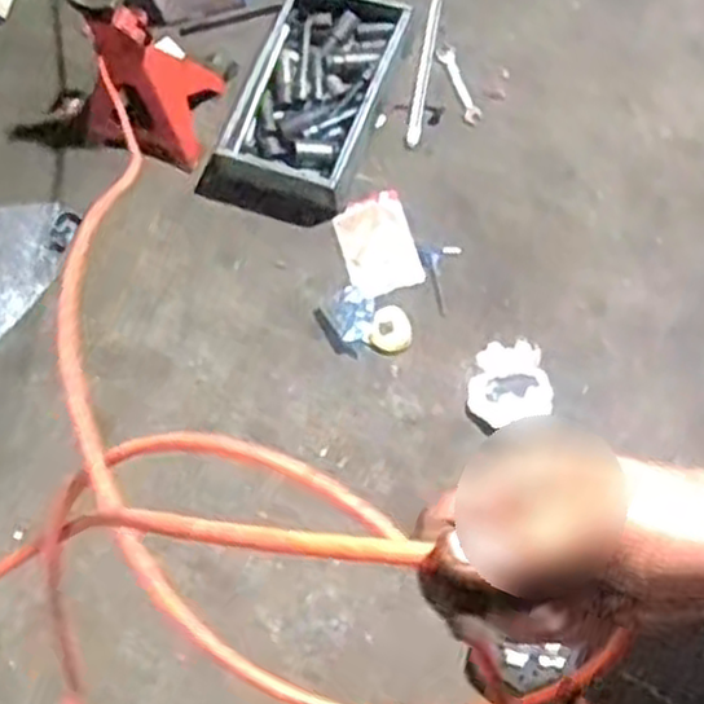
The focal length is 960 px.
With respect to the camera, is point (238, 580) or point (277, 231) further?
point (277, 231)

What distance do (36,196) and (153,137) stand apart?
217mm

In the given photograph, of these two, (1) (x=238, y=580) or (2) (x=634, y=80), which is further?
(2) (x=634, y=80)

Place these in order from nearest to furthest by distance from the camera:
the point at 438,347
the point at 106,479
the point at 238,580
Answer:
the point at 106,479 < the point at 238,580 < the point at 438,347

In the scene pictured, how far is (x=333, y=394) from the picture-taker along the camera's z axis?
139.9 cm

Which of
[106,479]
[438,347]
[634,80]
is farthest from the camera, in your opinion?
[634,80]

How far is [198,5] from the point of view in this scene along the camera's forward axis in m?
1.615

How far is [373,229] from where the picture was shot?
148.9 cm

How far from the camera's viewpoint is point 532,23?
158.7 cm

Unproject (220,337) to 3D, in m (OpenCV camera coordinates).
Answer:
(-0.196, -0.021, 1.436)

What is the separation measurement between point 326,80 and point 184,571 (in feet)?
2.599

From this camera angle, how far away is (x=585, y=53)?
158.7cm

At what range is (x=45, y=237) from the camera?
153.0cm

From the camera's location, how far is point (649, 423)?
1457 millimetres

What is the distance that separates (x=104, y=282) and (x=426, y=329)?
484 millimetres

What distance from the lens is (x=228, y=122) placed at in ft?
5.018

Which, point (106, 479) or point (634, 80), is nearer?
point (106, 479)

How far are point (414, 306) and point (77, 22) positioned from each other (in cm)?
65.5

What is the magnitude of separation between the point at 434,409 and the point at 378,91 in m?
0.519

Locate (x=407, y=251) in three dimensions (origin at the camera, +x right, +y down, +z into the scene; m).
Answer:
(0.084, -0.153, 1.485)

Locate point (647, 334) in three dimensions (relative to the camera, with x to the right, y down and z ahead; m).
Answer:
(0.467, -0.026, 1.516)

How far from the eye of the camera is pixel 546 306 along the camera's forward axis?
5.043 feet

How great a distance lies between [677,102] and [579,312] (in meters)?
0.380
